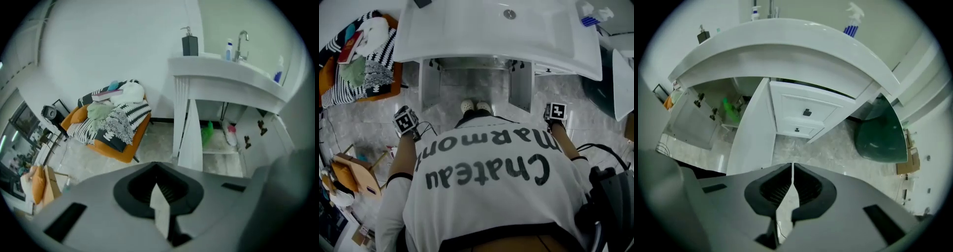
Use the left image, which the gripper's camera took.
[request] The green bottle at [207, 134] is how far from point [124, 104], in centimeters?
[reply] ~64 cm
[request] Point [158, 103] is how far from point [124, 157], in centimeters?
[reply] ~68 cm
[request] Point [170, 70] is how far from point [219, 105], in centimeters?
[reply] ~79 cm
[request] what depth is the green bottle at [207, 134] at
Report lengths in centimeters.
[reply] Approximately 45 cm.
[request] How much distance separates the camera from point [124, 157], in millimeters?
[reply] Looks like 552 mm.
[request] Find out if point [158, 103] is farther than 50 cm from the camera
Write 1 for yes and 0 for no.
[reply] 1
